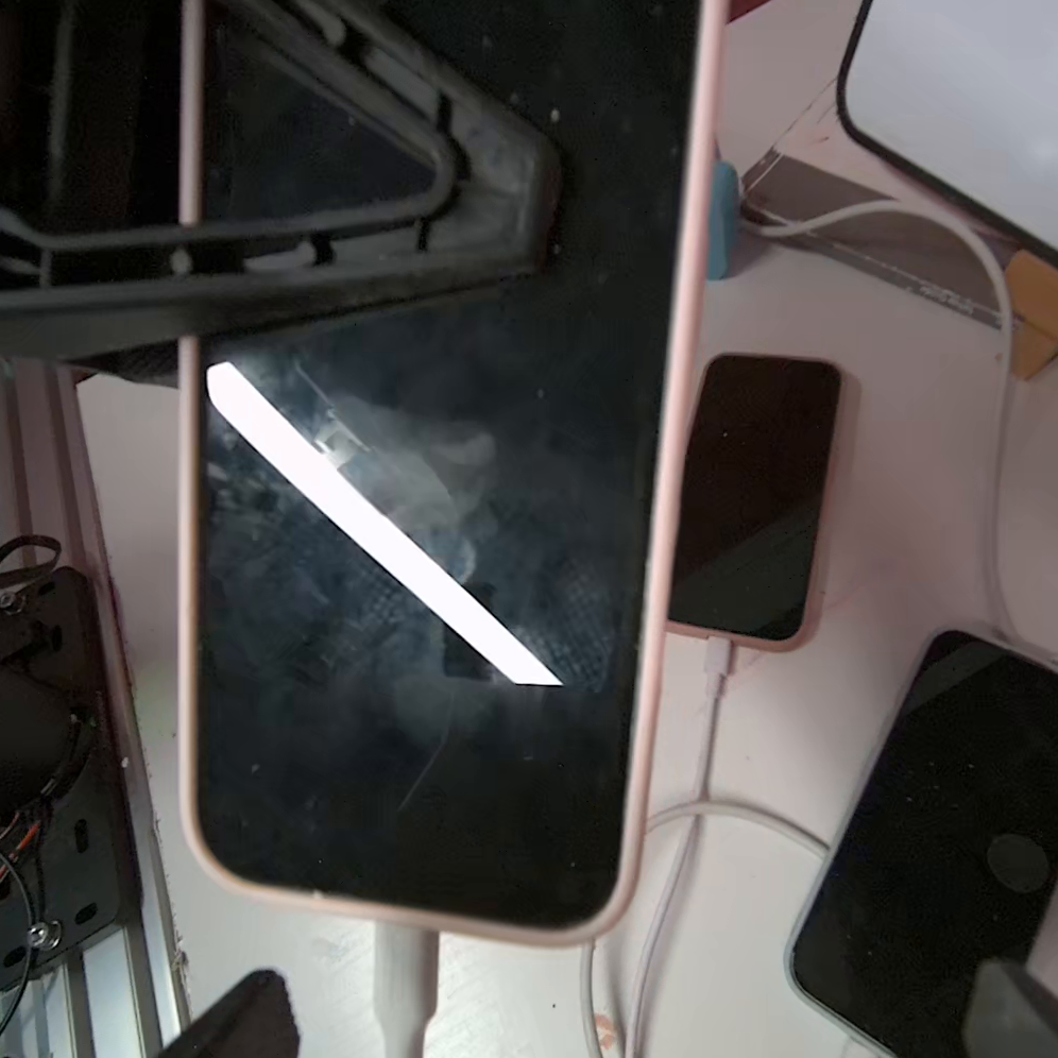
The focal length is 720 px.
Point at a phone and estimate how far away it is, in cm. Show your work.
Position in the image: (985, 778)
Edges: (869, 1043), (1030, 659)
Apparent span = √((1030 - 869)² + (1043 - 659)²) = 416 px
Actual span ≈ 15.0 cm
Distance from the camera = focal length · actual span / apparent span = 720 · 15.0 / 416 = 26.0 cm
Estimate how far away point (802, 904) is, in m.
0.285
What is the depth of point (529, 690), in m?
0.101
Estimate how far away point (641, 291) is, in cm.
9.3
